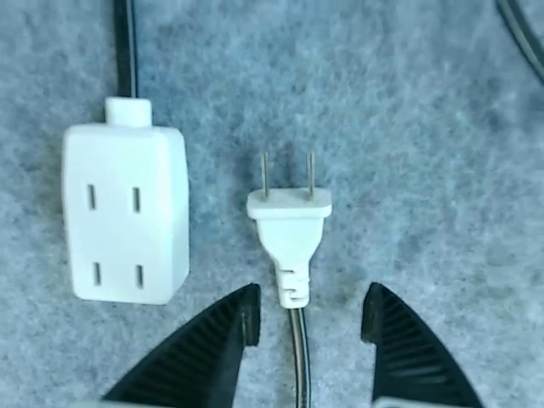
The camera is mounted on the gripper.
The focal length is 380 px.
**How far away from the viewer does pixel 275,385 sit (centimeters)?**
16.9 centimeters or so.

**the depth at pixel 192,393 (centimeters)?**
Looks like 8.3 centimeters.

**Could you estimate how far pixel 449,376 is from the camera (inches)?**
Around 3.3 inches.

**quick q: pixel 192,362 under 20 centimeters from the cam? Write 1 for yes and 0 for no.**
1

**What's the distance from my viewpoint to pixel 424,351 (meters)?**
Its depth is about 0.090 meters.

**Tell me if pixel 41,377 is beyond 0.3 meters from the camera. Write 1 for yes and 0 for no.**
0

